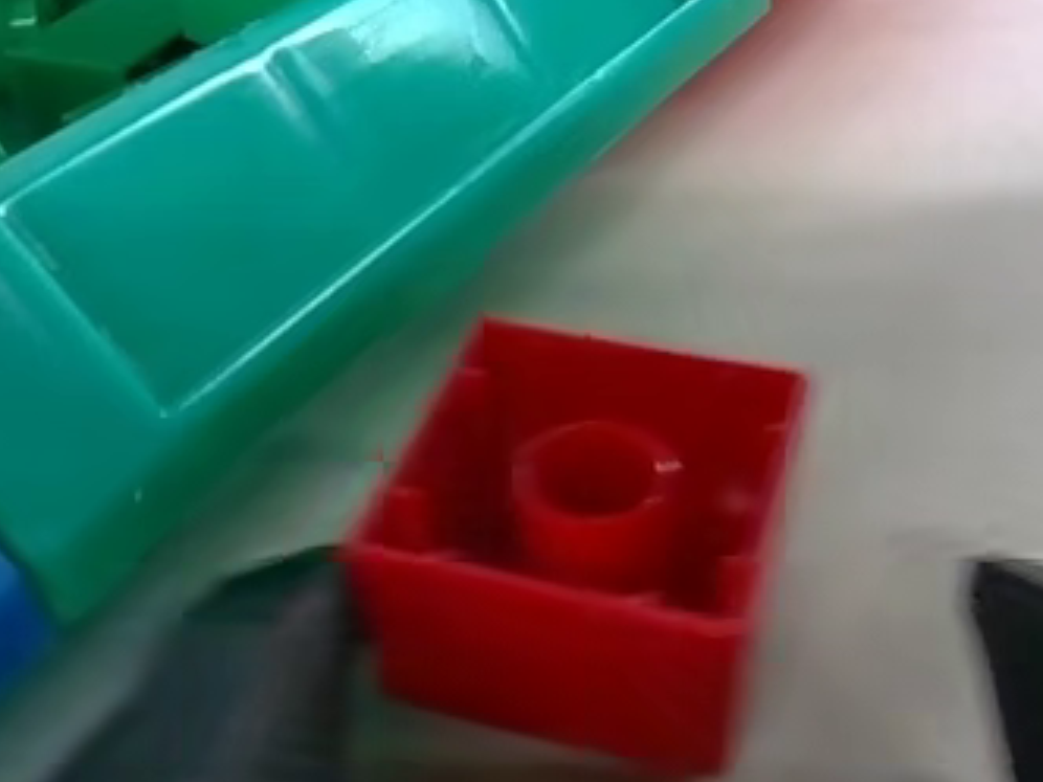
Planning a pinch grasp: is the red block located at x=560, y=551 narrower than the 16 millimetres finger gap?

nope

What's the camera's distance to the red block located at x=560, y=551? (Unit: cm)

10.2 centimetres

